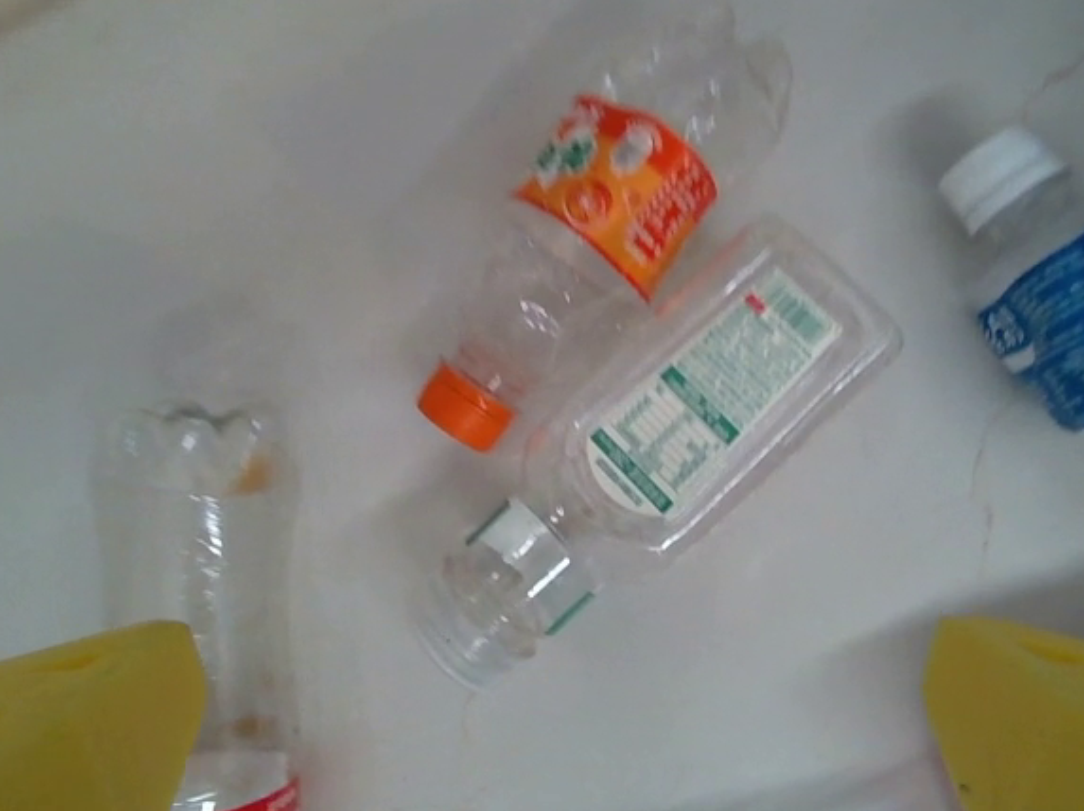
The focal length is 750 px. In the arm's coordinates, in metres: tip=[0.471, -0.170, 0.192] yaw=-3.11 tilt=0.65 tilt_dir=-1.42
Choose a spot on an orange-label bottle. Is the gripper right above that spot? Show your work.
Orange-label bottle: pixel (617, 174)
Going straight down, the gripper lands at: (602, 584)
Gap right in the picture: about 0.009 m
Gap up in the picture: about 0.117 m
Picture right, in the arm's axes = (cos(yaw), sin(yaw)) = (cos(-3.11), sin(-3.11)) = (-1.000, -0.032)
Picture up, in the arm's axes = (-sin(yaw), cos(yaw)) = (0.032, -1.000)
Move = gap right * picture right + gap up * picture up = 0.009 * (-1.000, -0.032) + 0.117 * (0.032, -1.000) = (-0.005, -0.117) m
Target = tip + move = (0.471, -0.170) + (-0.005, -0.117) = (0.466, -0.287) m
Length of the move = sqrt((-0.005)^2 + (-0.117)^2) = 0.117 m
Lined up (within 0.02 m)? 0.117 >= 0.02, so no
